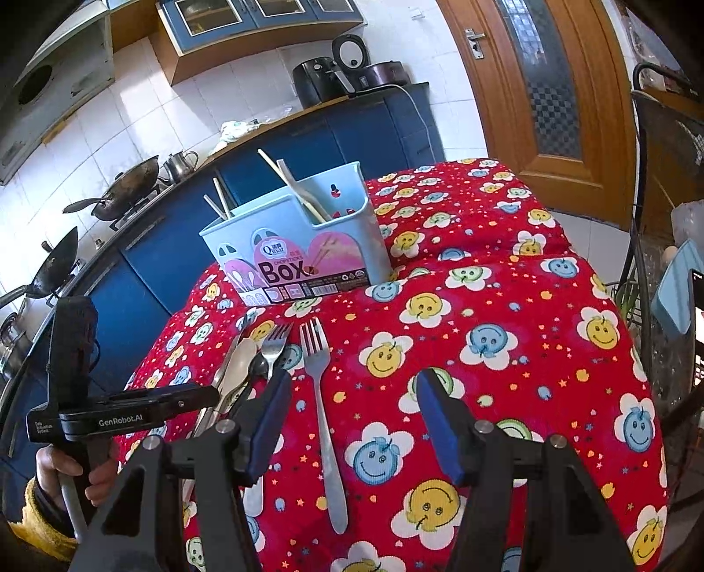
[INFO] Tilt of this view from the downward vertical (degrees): 56
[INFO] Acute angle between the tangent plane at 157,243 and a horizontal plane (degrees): 89
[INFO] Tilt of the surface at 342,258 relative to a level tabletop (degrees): 87
